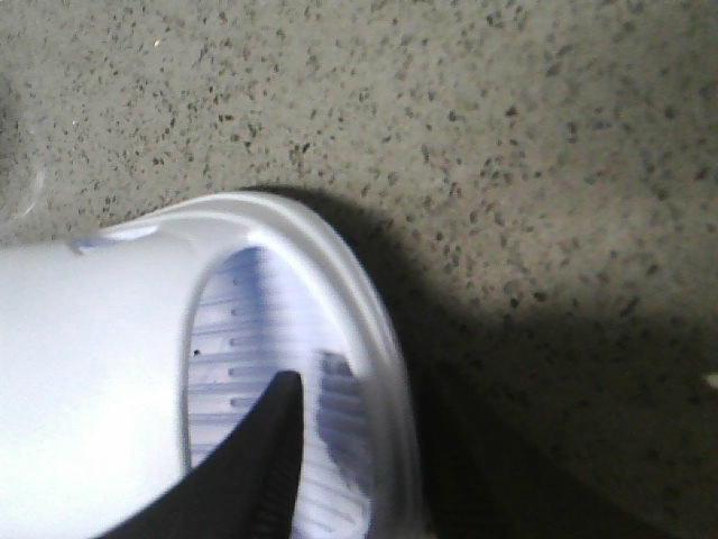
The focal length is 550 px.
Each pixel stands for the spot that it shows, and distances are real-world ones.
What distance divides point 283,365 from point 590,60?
0.099 m

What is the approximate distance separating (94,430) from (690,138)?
0.141 m

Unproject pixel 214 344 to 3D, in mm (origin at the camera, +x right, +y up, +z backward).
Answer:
(-41, -24, -153)

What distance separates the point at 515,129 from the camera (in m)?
0.122

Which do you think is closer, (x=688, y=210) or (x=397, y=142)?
(x=688, y=210)

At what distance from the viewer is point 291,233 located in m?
0.129

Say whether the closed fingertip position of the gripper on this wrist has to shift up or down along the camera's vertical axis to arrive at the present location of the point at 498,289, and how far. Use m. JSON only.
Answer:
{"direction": "up", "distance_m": 0.025}

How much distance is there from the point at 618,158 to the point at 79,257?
5.19 inches

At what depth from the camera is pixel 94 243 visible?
149mm

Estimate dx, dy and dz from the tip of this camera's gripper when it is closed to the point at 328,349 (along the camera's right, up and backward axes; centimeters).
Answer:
(-0.9, 1.0, -1.1)

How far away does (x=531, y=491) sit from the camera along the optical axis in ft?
0.226

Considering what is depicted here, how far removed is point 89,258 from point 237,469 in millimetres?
90

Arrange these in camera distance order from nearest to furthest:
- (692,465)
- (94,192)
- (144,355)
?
(692,465), (144,355), (94,192)

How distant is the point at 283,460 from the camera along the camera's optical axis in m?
0.088

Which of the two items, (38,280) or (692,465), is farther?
(38,280)

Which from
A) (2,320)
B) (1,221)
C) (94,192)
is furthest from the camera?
(1,221)

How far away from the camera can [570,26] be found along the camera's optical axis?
116 millimetres

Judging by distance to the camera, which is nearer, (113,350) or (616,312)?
(616,312)

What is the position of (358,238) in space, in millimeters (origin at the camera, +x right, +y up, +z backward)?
(-1, 5, -145)

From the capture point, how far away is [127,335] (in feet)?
0.426

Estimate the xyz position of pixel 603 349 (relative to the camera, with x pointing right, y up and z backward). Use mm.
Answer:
(48, -18, -111)

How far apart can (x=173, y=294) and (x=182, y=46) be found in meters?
0.099

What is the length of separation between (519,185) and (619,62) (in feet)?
0.100

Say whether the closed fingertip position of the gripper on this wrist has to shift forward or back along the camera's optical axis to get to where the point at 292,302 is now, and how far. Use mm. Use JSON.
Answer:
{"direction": "forward", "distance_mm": 18}

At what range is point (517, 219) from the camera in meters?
0.121

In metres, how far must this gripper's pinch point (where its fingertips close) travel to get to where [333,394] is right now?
0.013

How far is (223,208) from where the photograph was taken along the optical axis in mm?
144
